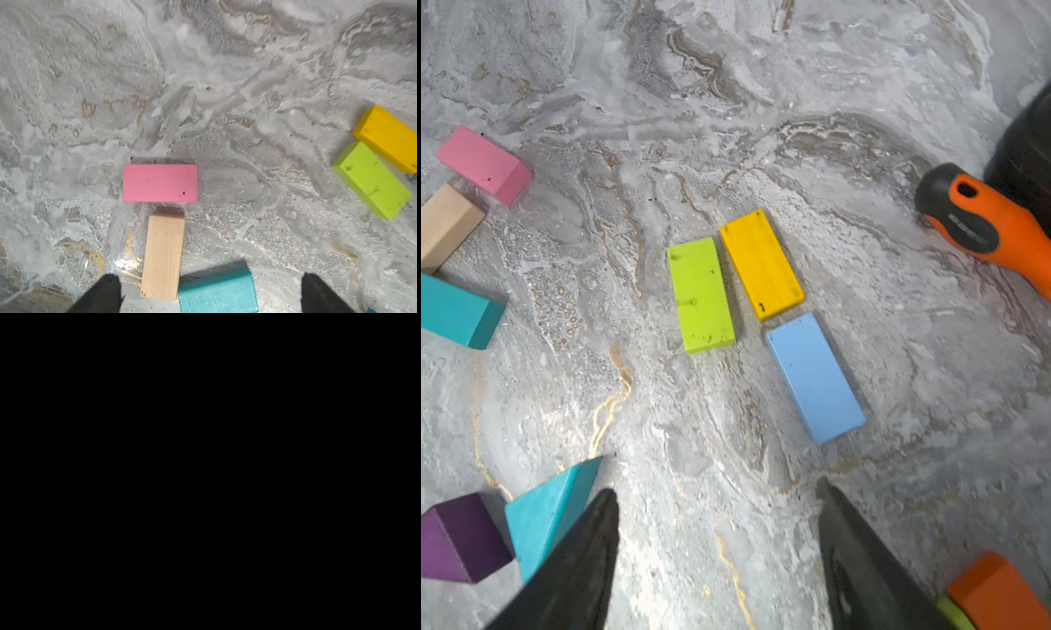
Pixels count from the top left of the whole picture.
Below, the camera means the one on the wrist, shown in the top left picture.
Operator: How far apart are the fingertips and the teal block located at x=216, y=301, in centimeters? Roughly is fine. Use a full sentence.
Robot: The distance from the fingertips to the teal block located at x=216, y=301 is 12cm.
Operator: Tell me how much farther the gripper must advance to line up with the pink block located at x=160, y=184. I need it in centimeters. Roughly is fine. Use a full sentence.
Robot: Looking down the gripper's axis, the fingertips are behind the pink block located at x=160, y=184 by 10cm.
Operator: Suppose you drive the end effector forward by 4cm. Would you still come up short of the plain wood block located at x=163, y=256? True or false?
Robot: true
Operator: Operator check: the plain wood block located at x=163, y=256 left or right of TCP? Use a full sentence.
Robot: Horizontally, the plain wood block located at x=163, y=256 is offset from the gripper to the left.
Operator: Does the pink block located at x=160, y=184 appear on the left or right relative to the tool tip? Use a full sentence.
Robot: Relative to my fingers, the pink block located at x=160, y=184 is on my left.
